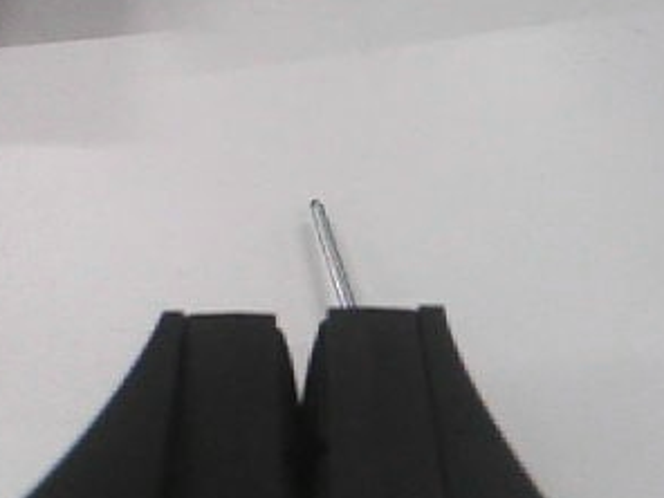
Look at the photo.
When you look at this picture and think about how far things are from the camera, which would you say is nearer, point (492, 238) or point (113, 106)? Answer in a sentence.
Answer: Comparing point (492, 238) and point (113, 106), the smaller distance from the camera belongs to point (492, 238).
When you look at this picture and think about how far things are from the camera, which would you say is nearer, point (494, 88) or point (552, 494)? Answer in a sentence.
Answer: Comparing point (494, 88) and point (552, 494), the smaller distance from the camera belongs to point (552, 494).
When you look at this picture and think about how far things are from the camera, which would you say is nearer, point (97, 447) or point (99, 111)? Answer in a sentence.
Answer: Comparing point (97, 447) and point (99, 111), the smaller distance from the camera belongs to point (97, 447).
